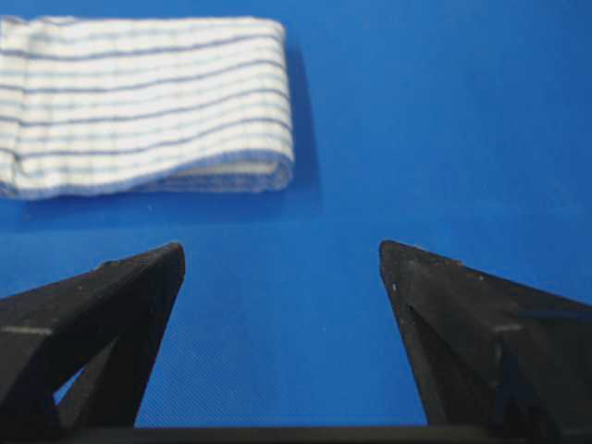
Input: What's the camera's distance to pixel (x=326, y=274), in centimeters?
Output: 31.8 cm
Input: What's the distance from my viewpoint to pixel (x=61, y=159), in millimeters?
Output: 340 mm
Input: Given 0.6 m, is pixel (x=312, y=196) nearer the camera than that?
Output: yes
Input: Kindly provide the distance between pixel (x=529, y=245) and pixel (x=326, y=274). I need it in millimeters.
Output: 117 mm
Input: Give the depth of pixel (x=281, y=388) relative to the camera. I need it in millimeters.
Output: 280 mm
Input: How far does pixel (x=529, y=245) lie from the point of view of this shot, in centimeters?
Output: 33.7 cm
